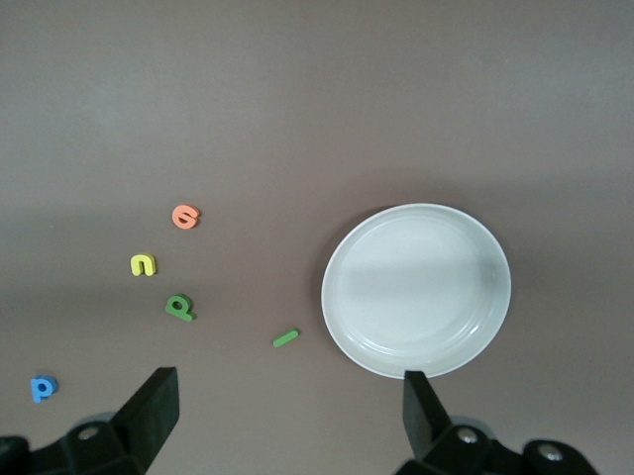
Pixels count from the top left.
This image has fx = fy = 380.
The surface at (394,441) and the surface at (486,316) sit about 0.199 metres from each other.
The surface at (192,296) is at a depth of 0.432 metres.
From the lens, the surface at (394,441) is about 0.474 metres away.
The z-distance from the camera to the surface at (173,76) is 0.375 metres.
